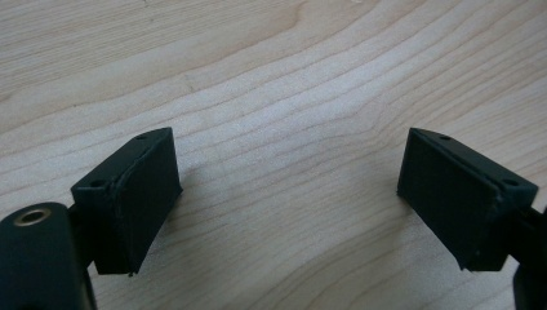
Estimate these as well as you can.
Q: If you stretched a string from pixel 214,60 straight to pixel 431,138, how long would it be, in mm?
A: Estimated: 93 mm.
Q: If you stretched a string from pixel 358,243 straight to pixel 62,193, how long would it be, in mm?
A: Estimated: 108 mm.
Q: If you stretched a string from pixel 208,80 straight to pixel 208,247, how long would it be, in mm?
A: Estimated: 69 mm.
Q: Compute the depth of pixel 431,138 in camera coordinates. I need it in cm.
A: Roughly 8.1 cm from the viewpoint.
